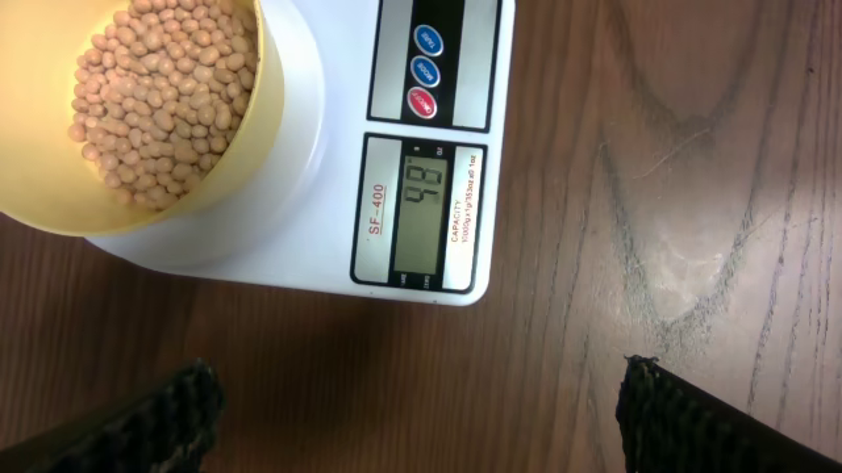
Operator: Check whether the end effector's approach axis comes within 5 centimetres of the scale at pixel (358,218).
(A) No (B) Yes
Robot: (B)
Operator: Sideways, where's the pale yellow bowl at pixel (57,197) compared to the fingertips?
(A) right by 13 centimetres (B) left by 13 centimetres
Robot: (B)
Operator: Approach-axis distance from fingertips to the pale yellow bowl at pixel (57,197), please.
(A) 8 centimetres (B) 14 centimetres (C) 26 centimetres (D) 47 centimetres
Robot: (A)
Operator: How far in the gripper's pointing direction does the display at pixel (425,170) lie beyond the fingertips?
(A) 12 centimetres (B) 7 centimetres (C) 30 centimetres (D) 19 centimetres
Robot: (A)
